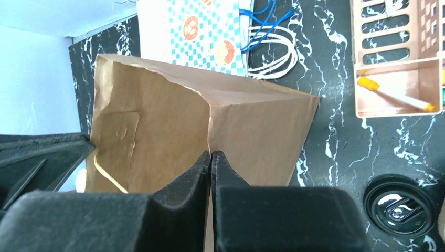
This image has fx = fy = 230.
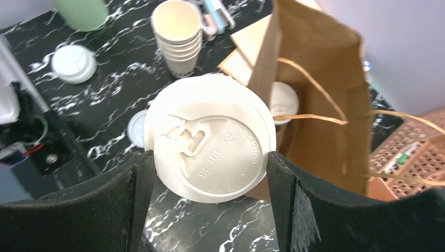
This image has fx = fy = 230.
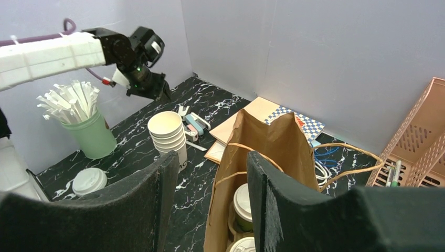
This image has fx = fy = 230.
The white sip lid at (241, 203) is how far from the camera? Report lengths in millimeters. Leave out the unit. 469
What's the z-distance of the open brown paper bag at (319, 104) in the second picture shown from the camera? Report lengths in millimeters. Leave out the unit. 384
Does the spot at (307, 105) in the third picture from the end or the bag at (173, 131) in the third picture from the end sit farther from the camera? spot at (307, 105) in the third picture from the end
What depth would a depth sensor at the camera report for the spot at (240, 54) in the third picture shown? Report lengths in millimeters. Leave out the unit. 857
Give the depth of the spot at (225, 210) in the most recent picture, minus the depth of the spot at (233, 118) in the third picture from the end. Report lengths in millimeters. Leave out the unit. 313
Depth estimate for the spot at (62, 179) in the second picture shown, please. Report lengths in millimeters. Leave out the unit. 489
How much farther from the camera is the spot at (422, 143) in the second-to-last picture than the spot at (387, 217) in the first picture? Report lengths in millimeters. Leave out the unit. 272
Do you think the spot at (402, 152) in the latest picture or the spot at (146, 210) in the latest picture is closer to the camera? spot at (146, 210) in the latest picture
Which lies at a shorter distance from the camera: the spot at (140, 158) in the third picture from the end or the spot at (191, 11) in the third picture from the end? spot at (140, 158) in the third picture from the end
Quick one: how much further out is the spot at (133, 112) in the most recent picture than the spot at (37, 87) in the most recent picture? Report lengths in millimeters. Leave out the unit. 276
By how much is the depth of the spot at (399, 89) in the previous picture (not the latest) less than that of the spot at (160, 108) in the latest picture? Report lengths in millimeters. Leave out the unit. 311
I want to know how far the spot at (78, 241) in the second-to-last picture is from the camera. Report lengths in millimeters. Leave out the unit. 61
